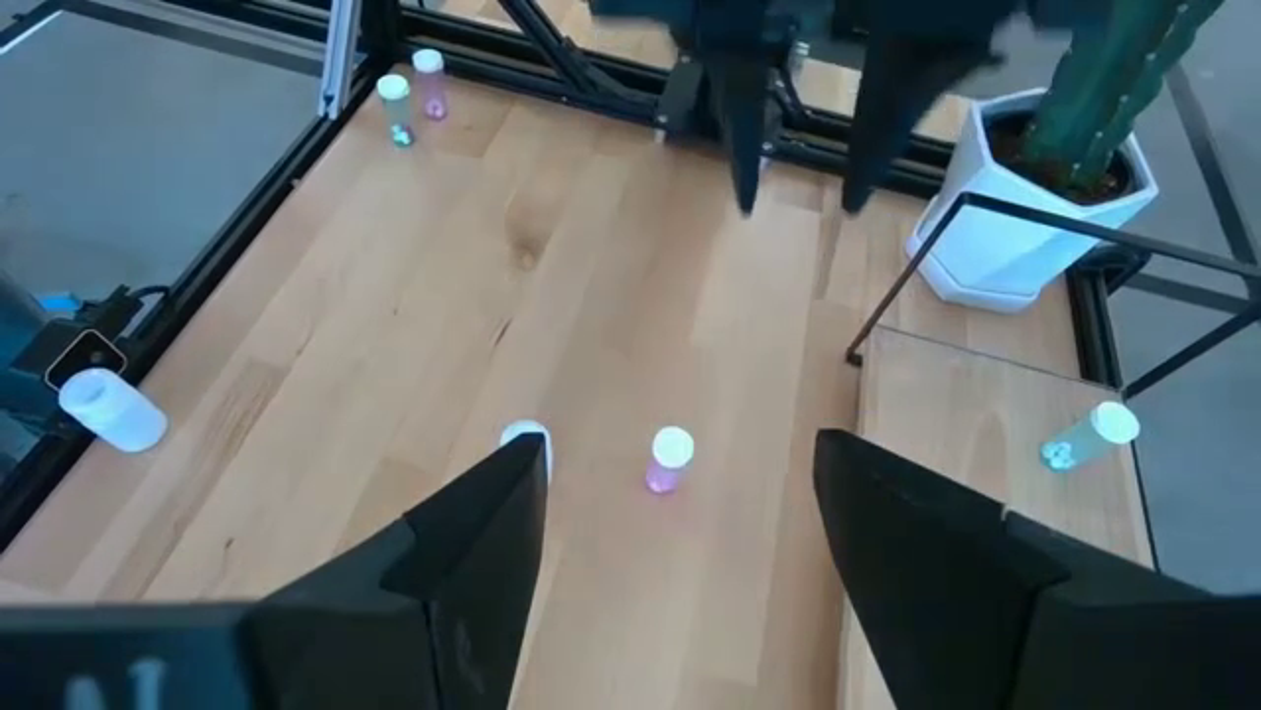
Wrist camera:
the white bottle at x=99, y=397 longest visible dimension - 7 cm
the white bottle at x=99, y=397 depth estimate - 39 cm
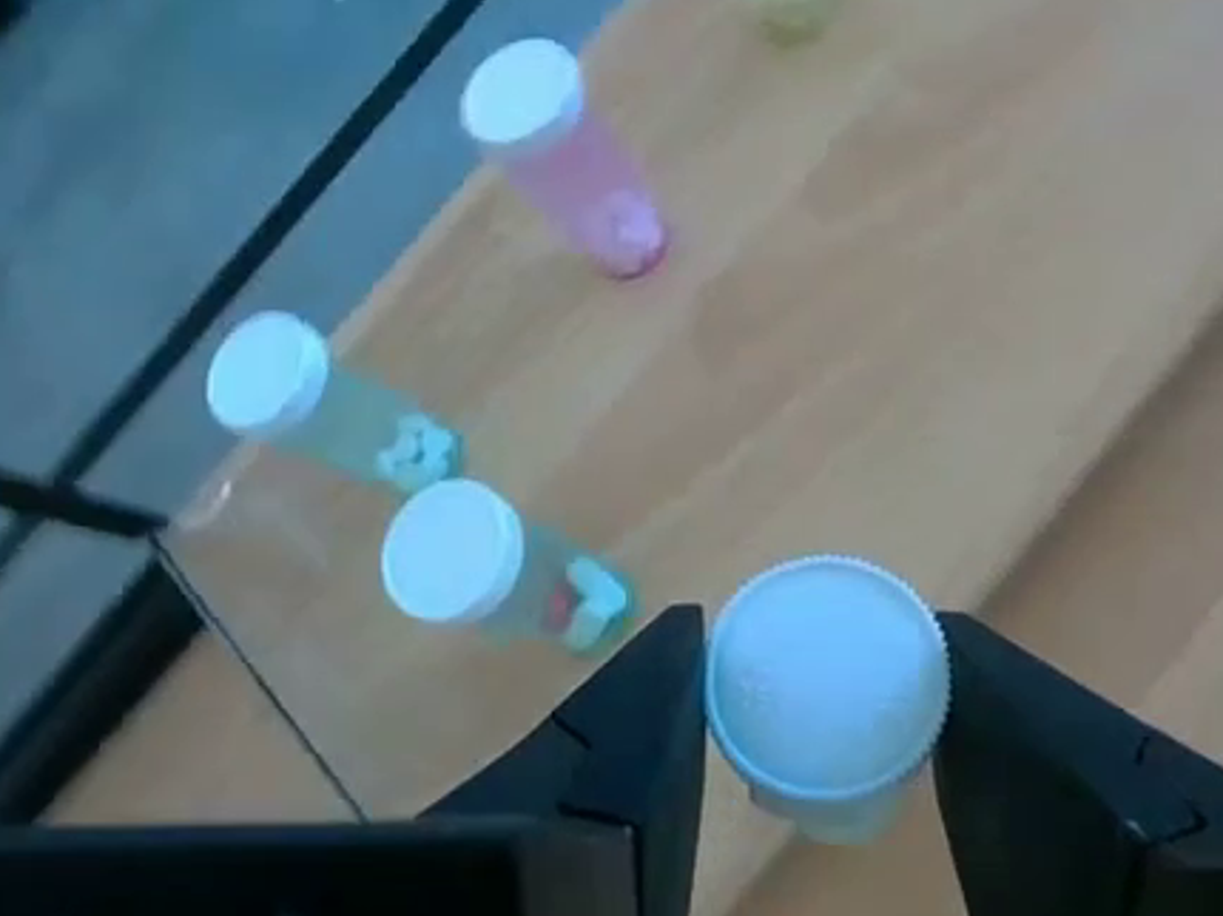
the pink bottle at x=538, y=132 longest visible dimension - 6 cm
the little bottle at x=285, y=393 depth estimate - 19 cm
